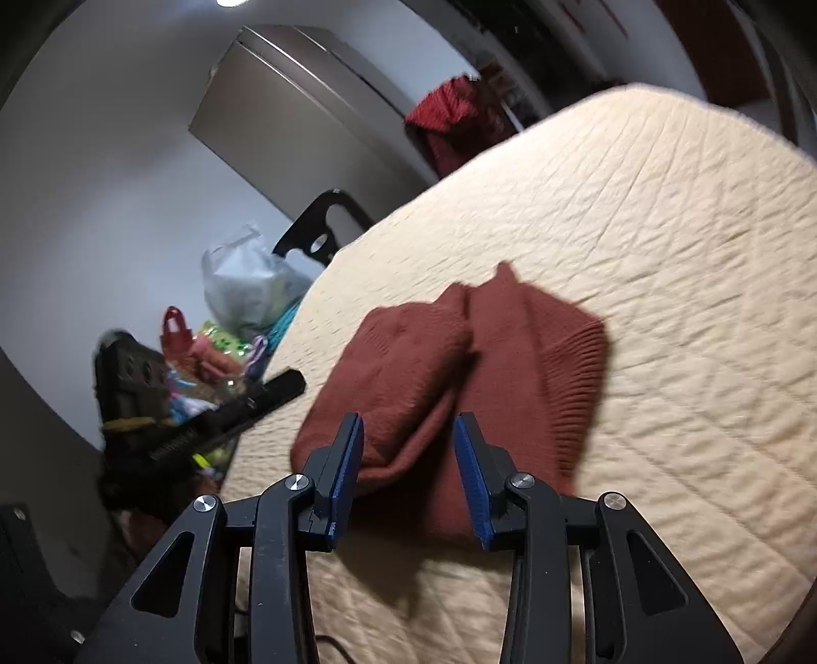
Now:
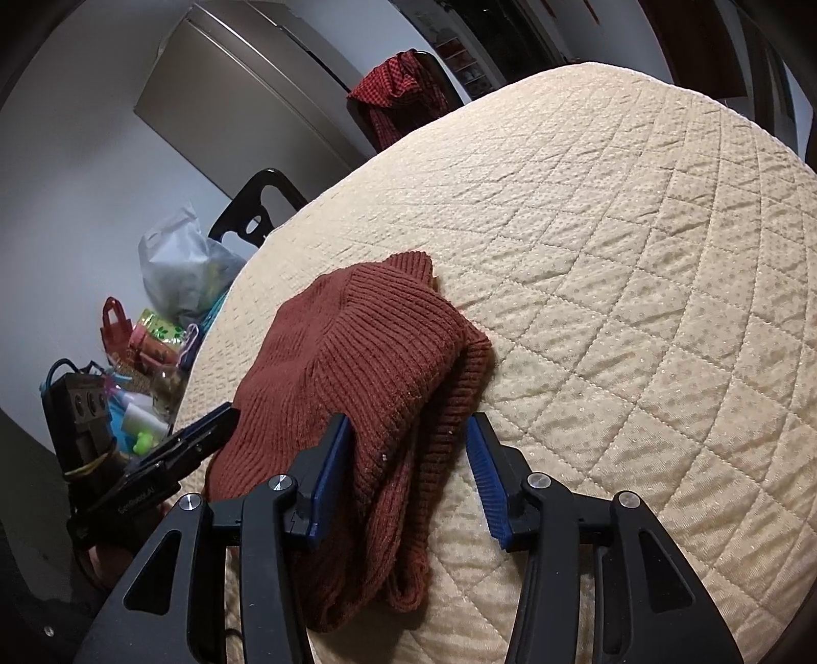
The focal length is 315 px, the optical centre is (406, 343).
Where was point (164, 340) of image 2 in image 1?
[226, 351]
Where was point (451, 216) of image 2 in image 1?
[547, 231]
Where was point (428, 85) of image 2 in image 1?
[482, 110]
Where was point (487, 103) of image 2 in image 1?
[549, 130]
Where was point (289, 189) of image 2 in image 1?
[355, 209]
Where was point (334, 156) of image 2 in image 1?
[392, 177]
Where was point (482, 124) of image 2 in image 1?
[551, 149]
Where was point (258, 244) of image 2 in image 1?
[325, 262]
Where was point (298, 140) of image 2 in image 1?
[358, 163]
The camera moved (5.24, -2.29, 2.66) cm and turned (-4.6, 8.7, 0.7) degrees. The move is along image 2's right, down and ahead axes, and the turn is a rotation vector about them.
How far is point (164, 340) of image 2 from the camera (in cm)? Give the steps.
Match in image 1: (226, 351)
Lens distortion: too large to triangulate
Estimated depth ~ 77.5 cm
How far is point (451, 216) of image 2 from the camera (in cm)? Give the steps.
Match in image 1: (547, 231)
Lens distortion: too large to triangulate
Estimated depth ~ 23.3 cm
